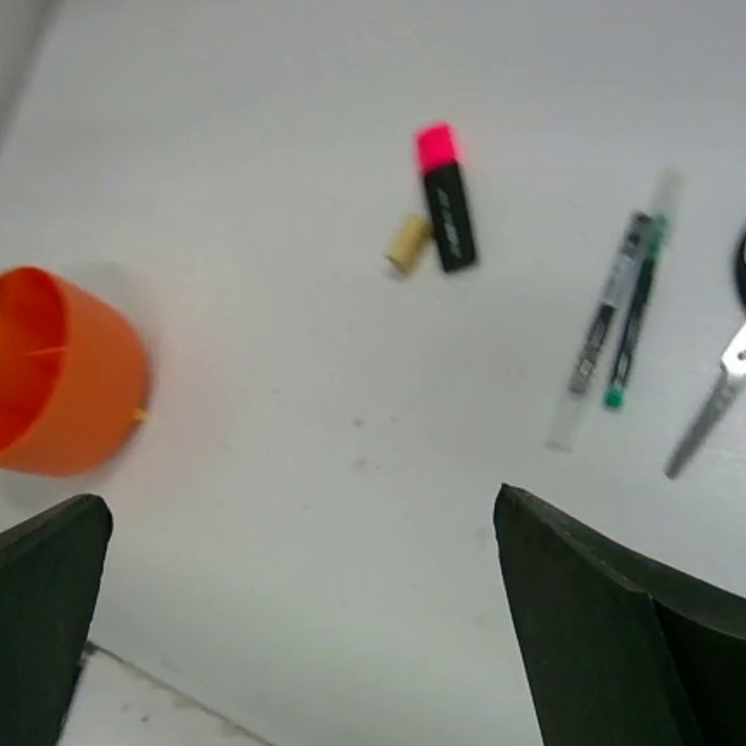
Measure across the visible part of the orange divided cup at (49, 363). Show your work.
Physical size ≈ 13.7 cm
Endpoints: (14, 469), (75, 285)
Size in pixels = √((75 − 14)² + (469 − 285)²) = 194 px
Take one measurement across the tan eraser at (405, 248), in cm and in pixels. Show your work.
Physical size ≈ 3.7 cm
Endpoints: (395, 267), (423, 217)
Size in pixels = √((423 − 395)² + (267 − 217)²) = 57 px
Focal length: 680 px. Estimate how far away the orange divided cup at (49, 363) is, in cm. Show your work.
Depth = focal length × physical size ÷ size in pixels = 680 × 13.7 ÷ 194 = 48.0 cm
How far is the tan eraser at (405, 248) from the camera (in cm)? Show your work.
Depth = focal length × physical size ÷ size in pixels = 680 × 3.7 ÷ 57 = 44.1 cm
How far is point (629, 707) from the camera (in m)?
0.084
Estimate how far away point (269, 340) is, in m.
0.496
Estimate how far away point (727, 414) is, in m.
0.346
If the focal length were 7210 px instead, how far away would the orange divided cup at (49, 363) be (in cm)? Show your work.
Depth = focal length × physical size ÷ size in pixels = 7210 × 13.7 ÷ 194 = 509.2 cm
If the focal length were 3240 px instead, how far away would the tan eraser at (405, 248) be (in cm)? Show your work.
Depth = focal length × physical size ÷ size in pixels = 3240 × 3.7 ÷ 57 = 210.3 cm
